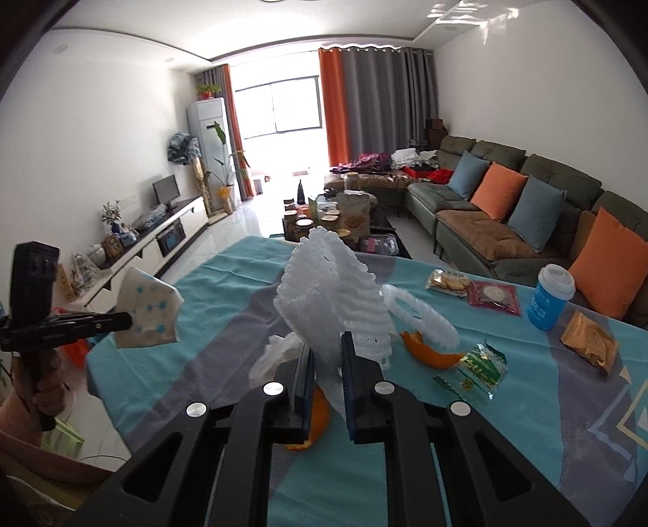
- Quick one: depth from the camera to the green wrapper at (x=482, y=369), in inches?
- 6.8 inches
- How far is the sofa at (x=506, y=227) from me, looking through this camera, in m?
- 1.253 metres
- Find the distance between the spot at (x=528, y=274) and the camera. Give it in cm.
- 86.8 centimetres
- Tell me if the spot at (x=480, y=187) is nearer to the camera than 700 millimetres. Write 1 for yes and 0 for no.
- 0
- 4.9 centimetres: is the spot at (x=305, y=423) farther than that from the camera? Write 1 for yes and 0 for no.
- 1
